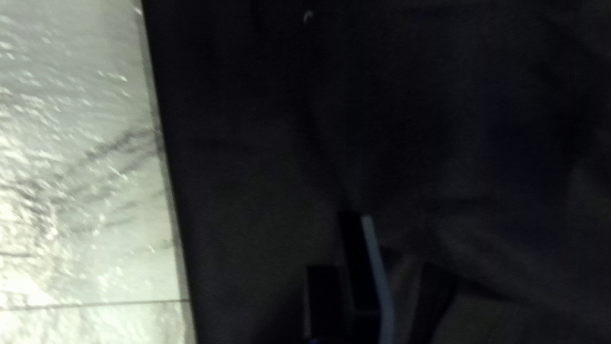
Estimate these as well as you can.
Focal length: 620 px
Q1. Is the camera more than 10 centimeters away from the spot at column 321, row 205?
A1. Yes

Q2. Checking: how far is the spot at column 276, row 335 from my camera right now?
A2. 21.3 centimeters

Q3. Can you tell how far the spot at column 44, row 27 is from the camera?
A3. 19.0 centimeters

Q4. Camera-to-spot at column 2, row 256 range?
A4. 20.1 centimeters

